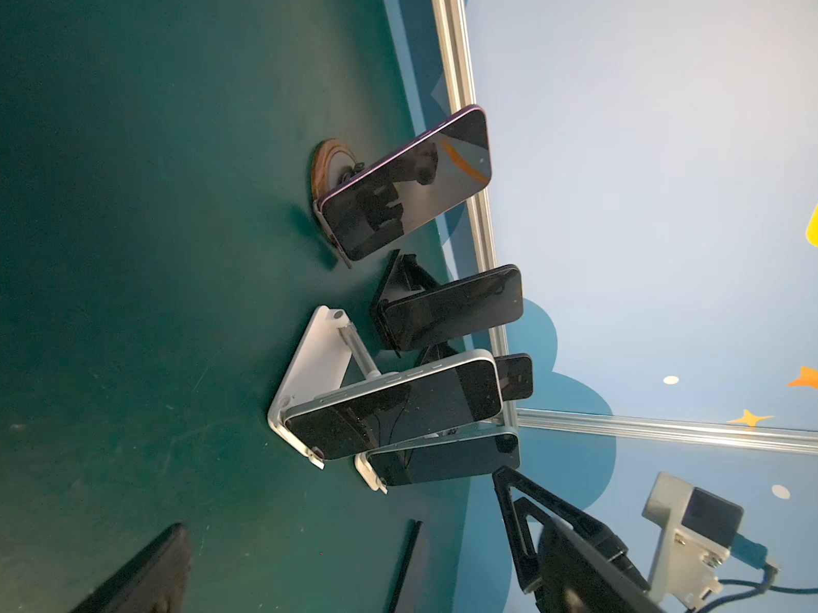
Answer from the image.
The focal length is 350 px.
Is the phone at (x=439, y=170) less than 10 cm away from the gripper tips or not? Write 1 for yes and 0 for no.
0

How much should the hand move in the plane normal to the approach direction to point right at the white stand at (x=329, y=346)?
Left 3.1 cm, down 6.0 cm.

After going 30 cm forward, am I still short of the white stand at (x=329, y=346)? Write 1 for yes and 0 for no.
0

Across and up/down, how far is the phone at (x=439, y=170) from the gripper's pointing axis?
Right 5.8 cm, up 6.6 cm.

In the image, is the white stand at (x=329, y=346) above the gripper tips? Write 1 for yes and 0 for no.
1.

